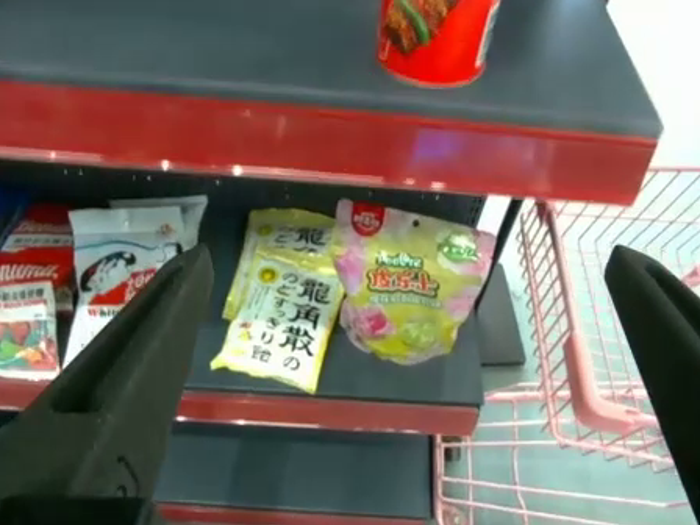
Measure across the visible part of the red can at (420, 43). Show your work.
Actual span ≈ 5.8 cm
Endpoints: (378, 43), (485, 43)
Apparent span = 485 - 378 = 107 px
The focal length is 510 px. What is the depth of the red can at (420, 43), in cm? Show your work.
Distance = focal length × actual span / apparent span = 510 × 5.8 / 107 = 27.6 cm
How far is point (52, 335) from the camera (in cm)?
61.7
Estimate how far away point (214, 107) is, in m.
0.273
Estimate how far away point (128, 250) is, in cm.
65.5
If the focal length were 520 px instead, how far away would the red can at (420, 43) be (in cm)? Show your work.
Distance = focal length × actual span / apparent span = 520 × 5.8 / 107 = 28.2 cm
